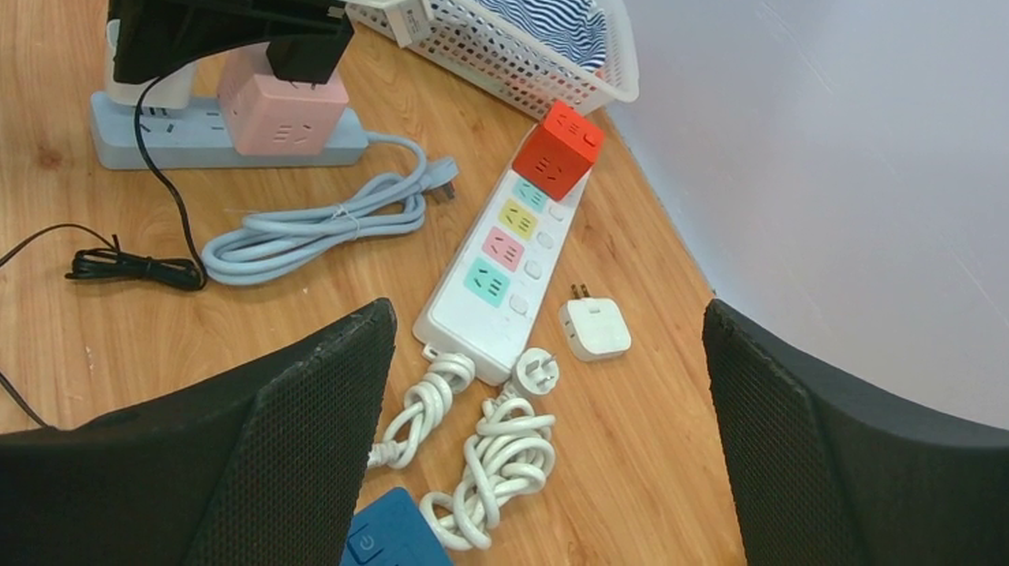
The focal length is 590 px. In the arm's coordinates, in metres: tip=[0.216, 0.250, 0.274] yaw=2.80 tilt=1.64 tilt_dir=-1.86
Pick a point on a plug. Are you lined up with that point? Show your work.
Plug: pixel (594, 323)
Spot straight below the gripper: (247, 562)
Offset right in the picture ~ 0.210 m
Offset up in the picture ~ 0.228 m
Picture right, in the arm's axes = (cos(yaw), sin(yaw)) = (cos(2.80), sin(2.80)) = (-0.942, 0.335)
Picture up, in the arm's axes = (-sin(yaw), cos(yaw)) = (-0.335, -0.942)
Move = offset right * picture right + offset up * picture up = 0.210 * (-0.942, 0.335) + 0.228 * (-0.335, -0.942) = (-0.274, -0.144) m
Goal = tip + move = (0.216, 0.250) + (-0.274, -0.144) = (-0.058, 0.106) m
Length of the move = sqrt((-0.274)**2 + (-0.144)**2) = 0.310 m
Lined up (within 0.02 m)? 0.310 >= 0.02, so no
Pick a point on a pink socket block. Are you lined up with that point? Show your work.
Pink socket block: pixel (280, 115)
Spot straight below the gripper: (247, 562)
Offset right in the picture ~ -0.090 m, after correcting for the viewing angle (in raw pixels, the point is right of the landing spot)
Offset up in the picture ~ 0.231 m
Picture right, in the arm's axes = (cos(yaw), sin(yaw)) = (cos(2.80), sin(2.80)) = (-0.942, 0.335)
Picture up, in the arm's axes = (-sin(yaw), cos(yaw)) = (-0.335, -0.942)
Move = offset right * picture right + offset up * picture up = -0.090 * (-0.942, 0.335) + 0.231 * (-0.335, -0.942) = (0.007, -0.248) m
Goal = tip + move = (0.216, 0.250) + (0.007, -0.248) = (0.223, 0.002) m
Length of the move = sqrt(0.007**2 + (-0.248)**2) = 0.248 m
Lined up (within 0.02 m)? 0.248 >= 0.02, so no
